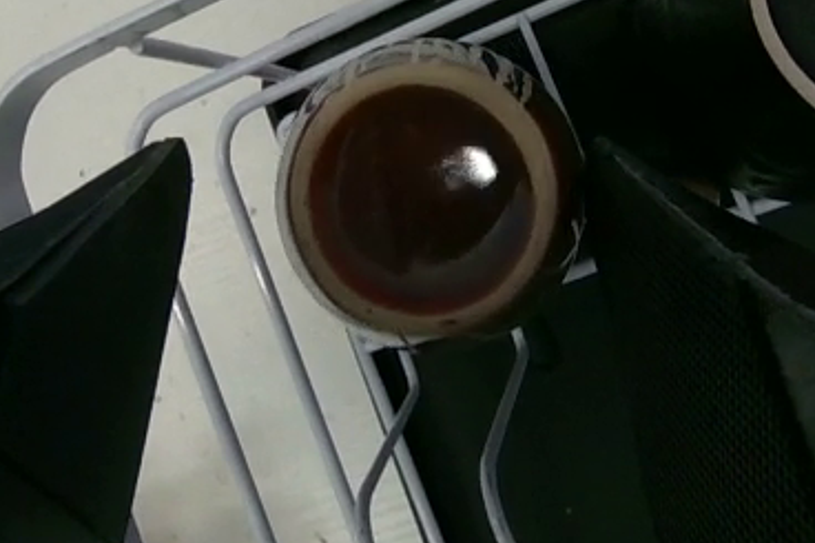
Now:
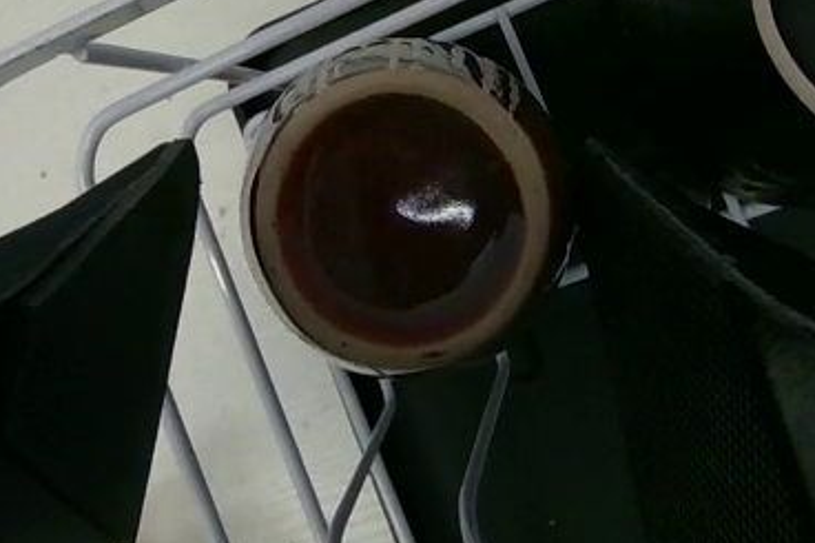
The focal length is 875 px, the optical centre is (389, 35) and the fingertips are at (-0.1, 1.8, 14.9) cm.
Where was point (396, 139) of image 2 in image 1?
[417, 125]
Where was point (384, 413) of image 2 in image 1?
[408, 397]
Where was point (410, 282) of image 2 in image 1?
[430, 256]
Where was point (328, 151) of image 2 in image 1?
[356, 137]
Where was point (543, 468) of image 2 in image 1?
[562, 460]
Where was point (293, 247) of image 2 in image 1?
[324, 224]
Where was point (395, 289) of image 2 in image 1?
[415, 262]
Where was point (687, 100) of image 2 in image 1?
[695, 98]
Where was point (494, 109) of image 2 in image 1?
[507, 100]
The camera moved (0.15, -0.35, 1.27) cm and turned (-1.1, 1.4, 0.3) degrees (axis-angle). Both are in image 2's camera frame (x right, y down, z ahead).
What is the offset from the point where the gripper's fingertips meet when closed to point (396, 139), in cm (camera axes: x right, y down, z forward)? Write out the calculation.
Same point in image 1: (417, 125)
Lens distortion: small
Without the rotation = (417, 125) rotated by (1.1, -1.4, -0.3) degrees = (396, 108)
Parallax in y = 108 - 139 = -31 px
Pixels from centre = 108 - 35 = 73 px
Depth = (focal length · move down - pixels from centre · move ahead) / parallax = (875 · (-0.35) - 73 · 1.27) / (-31) = (-306.25 - 92.71) / (-31) = -398.96 / (-31) = 12.9 cm
Right of the camera = (x - centre x) · depth / focal length = (396 - 389) · 12.9 / 875 = 0.1 cm
Down from the camera = (y - centre y) · depth / focal length = (139 - 35) · 12.9 / 875 = 1.5 cm
From the fingertips = (right, down, depth) - fingertips = (0.1, 1.5, 12.9) - (-0.1, 1.8, 14.9) = (0.2, -0.3, -2.0) cm
Between the fingers? maybe
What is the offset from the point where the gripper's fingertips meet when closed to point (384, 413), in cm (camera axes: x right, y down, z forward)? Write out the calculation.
Same point in image 1: (408, 397)
Lens distortion: small
Without the rotation = (408, 397) rotated by (1.1, -1.4, -0.3) degrees = (388, 377)
Parallax in y = 377 - 413 = -36 px
Pixels from centre = 377 - 35 = 342 px
Depth = (focal length · move down - pixels from centre · move ahead) / parallax = (875 · (-0.35) - 342 · 1.27) / (-36) = (-306.25 - 434.34) / (-36) = -740.59 / (-36) = 20.6 cm
Right of the camera = (x - centre x) · depth / focal length = (384 - 389) · 20.6 / 875 = -0.1 cm
Down from the camera = (y - centre y) · depth / focal length = (413 - 35) · 20.6 / 875 = 8.9 cm
From the fingertips = (right, down, depth) - fingertips = (-0.1, 8.9, 20.6) - (-0.1, 1.8, 14.9) = (0.0, 7.1, 5.7) cm
Between the fingers? no
